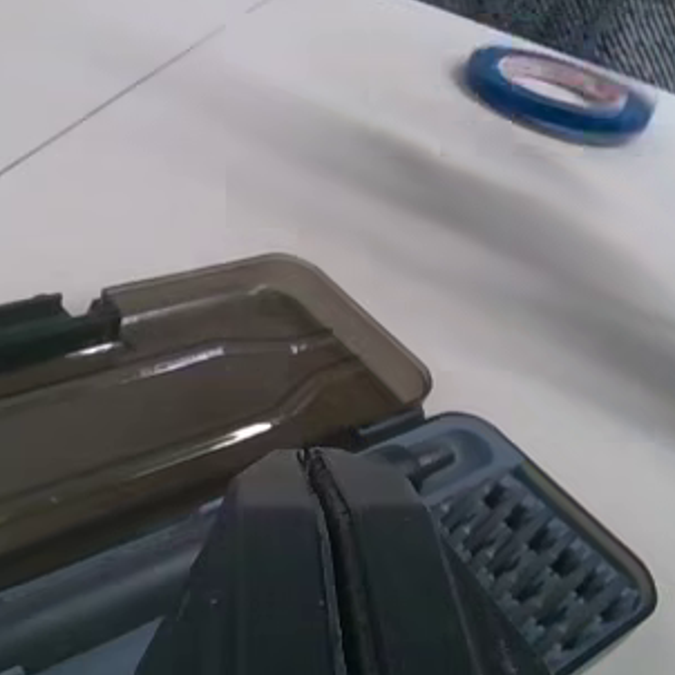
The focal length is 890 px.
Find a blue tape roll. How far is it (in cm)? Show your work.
Location: (611, 110)
Endpoints: (467, 62), (642, 130)
Apparent span = √((642 − 467)² + (130 − 62)²) = 188 px
Physical span ≈ 11.7 cm
Distance from the camera = focal length × physical span ÷ apparent span = 890 × 11.7 ÷ 188 = 55.4 cm
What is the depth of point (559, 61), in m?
0.609
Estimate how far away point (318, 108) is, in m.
0.465
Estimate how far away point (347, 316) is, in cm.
30.3
